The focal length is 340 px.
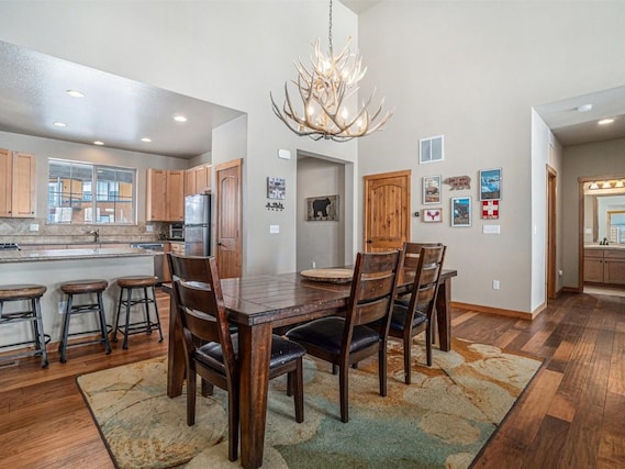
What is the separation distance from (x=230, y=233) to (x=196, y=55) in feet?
7.40

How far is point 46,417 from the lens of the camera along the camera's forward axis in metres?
1.93

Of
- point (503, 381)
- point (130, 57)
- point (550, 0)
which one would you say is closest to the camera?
point (503, 381)

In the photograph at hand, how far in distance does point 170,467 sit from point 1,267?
245 centimetres

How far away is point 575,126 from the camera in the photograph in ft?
16.7

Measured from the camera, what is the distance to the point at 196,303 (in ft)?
5.24

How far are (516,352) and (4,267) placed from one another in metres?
4.50

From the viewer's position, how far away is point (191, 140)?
5.86m

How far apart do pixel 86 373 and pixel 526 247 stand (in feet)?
15.7

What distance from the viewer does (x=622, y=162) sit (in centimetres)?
578

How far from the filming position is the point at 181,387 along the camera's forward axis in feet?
7.21

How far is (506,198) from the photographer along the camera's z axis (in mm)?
4410

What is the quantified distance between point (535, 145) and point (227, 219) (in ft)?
13.9

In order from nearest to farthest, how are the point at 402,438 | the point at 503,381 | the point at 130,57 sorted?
1. the point at 402,438
2. the point at 503,381
3. the point at 130,57

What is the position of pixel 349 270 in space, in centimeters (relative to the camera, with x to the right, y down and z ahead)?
(31, 30, 280)

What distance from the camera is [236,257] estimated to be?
181 inches

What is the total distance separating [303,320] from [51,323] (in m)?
2.71

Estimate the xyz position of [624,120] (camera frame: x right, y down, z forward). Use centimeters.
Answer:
(436, -160, 479)

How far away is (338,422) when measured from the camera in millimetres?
1888

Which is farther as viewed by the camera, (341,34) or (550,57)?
(341,34)

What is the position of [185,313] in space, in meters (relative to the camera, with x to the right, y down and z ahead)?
(-0.65, 0.41, 1.72)

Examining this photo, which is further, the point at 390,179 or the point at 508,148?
the point at 390,179
